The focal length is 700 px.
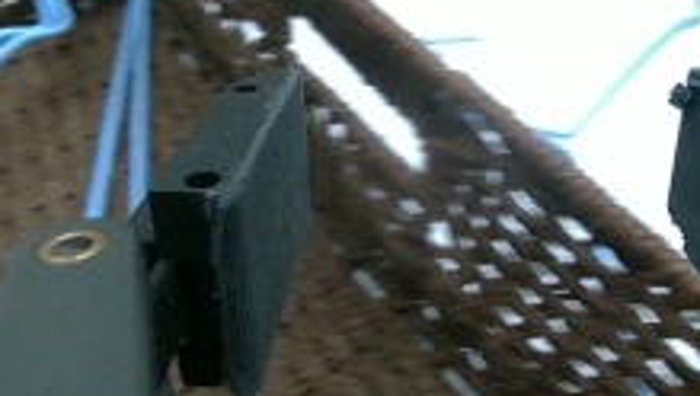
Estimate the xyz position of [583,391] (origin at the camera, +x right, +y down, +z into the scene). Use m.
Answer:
(0.067, 0.056, 0.194)

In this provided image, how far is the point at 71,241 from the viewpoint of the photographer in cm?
8.2

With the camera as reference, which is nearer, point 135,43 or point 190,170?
point 190,170

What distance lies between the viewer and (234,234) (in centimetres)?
8.2

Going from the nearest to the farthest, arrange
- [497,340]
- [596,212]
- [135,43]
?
[596,212] < [497,340] < [135,43]

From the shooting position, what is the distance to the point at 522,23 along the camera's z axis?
1.252ft

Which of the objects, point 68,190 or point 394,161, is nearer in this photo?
point 394,161

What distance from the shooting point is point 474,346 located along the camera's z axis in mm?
236

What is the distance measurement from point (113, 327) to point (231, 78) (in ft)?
0.814

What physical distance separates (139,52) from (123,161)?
62mm

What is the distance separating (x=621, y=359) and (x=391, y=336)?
10.3 cm

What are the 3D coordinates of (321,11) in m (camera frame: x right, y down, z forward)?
(-0.009, -0.061, 0.228)

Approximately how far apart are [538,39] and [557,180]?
0.226 meters

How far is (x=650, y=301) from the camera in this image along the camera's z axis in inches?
6.31

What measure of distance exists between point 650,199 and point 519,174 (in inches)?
6.27

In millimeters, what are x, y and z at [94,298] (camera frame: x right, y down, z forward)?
(-24, 10, 72)

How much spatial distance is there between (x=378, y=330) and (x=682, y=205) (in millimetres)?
166

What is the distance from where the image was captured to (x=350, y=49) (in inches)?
8.82

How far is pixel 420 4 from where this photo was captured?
387 millimetres

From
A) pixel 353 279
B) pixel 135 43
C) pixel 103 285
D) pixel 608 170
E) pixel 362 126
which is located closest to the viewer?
pixel 103 285

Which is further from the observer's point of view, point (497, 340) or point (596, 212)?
point (497, 340)

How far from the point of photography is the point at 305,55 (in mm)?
263

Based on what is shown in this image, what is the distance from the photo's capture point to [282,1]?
0.247 metres
